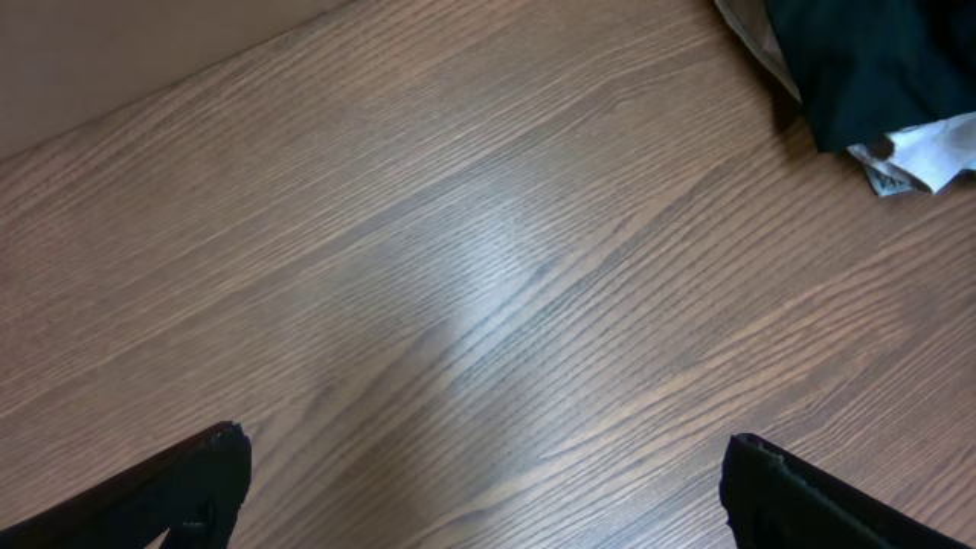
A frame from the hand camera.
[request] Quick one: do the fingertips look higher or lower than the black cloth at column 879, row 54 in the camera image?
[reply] The fingertips are lower in the camera image.
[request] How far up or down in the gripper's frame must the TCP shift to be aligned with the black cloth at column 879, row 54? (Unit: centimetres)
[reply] You'd move 6.1 cm up.
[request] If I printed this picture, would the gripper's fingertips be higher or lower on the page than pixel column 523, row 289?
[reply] The gripper's fingertips are lower in the picture.
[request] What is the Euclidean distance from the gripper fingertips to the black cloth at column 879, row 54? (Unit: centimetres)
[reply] 39.3 cm from the fingertips.
